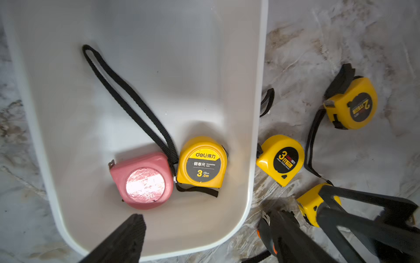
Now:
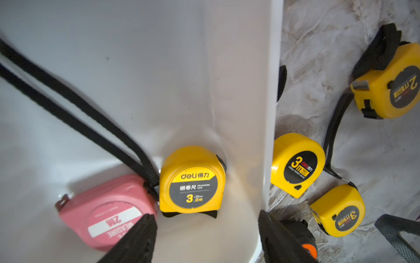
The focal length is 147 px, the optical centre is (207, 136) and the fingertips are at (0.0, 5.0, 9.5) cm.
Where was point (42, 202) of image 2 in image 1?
[98, 162]
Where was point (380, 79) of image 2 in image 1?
[341, 100]
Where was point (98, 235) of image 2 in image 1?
[132, 193]
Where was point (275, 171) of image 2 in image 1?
[266, 161]
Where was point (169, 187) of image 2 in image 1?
[186, 161]
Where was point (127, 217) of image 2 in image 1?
[153, 181]
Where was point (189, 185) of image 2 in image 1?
[200, 162]
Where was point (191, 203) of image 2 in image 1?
[200, 177]
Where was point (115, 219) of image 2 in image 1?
[145, 181]
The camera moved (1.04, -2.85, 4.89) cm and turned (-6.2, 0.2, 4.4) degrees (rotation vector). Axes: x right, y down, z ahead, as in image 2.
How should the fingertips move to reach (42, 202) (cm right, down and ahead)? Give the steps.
Same point in image 1: (98, 162)
Lens distortion: small
Corrected for the turn = (98, 162) rotated by (6.2, -0.2, -4.4) degrees = (101, 154)
Parallax in x = 101 - 42 = 59 px
Pixels from centre = 101 - 207 = -106 px
Depth = (focal length * move right - pixels from centre * move ahead) / parallax = (147 * 1.04 - (-106) * 4.89) / 59 = (152.88 - (-518.34)) / 59 = 671.22 / 59 = 11.4 cm
Right of the camera ≈ -12.8 cm
Down from the camera ≈ 4.7 cm
From the fingertips = (right, down, depth) - fingertips = (-12.8, 4.7, 11.4) - (0.0, 5.0, 9.5) = (-12.8, -0.3, 1.9) cm
Between the fingers? no
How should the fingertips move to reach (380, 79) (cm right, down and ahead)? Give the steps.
Same point in image 1: (341, 100)
Lens distortion: small
Corrected for the turn = (341, 100) rotated by (6.2, -0.2, -4.4) degrees = (341, 72)
Parallax in x = 341 - 380 = -39 px
Pixels from centre = 341 - 207 = 134 px
Depth = (focal length * move right - pixels from centre * move ahead) / parallax = (147 * 1.04 - 134 * 4.89) / (-39) = (152.88 - 655.26) / (-39) = -502.38 / (-39) = 12.9 cm
Right of the camera ≈ 15.1 cm
Down from the camera ≈ -4.7 cm
From the fingertips = (right, down, depth) - fingertips = (15.1, -4.7, 12.9) - (0.0, 5.0, 9.5) = (15.1, -9.7, 3.4) cm
Between the fingers? no
